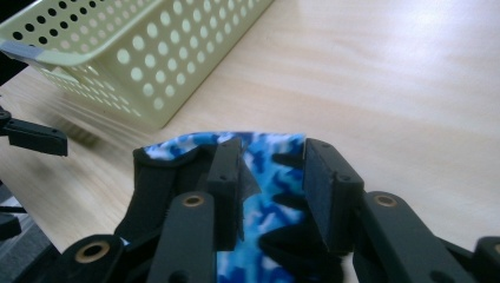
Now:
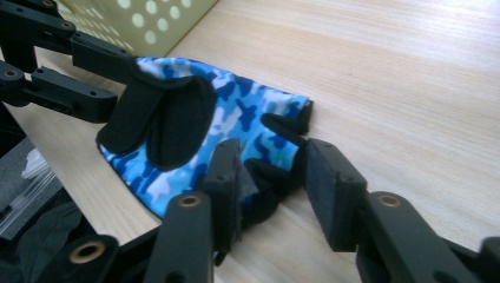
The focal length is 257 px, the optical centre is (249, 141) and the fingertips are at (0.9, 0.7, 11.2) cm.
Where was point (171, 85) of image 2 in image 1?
[182, 161]
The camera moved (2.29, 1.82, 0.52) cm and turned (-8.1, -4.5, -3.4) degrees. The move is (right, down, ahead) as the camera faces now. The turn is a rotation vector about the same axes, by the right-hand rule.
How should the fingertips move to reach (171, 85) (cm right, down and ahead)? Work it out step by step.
In image 1: (182, 161)
Lens distortion: small
Without the rotation = (182, 161) rotated by (8.1, 4.5, 3.4) degrees = (203, 121)
Shift in y = 121 - 85 = 36 px
Pixels from centre = 121 - 141 = -20 px
Depth = (focal length · move down - pixels from centre · move ahead) / shift = (257 · 1.82 - (-20) · 0.52) / 36 = (467.74 - (-10.4)) / 36 = 478.14 / 36 = 13.3 cm
Right of the camera = (x - centre x) · depth / focal length = (171 - 249) · 13.3 / 257 = -4.0 cm
Down from the camera = (y - centre y) · depth / focal length = (85 - 141) · 13.3 / 257 = -2.9 cm
From the fingertips = (right, down, depth) - fingertips = (-4.0, -2.9, 13.3) - (0.9, 0.7, 11.2) = (-4.9, -3.6, 2.1) cm
If I closed now, would that point be between the fingertips? no
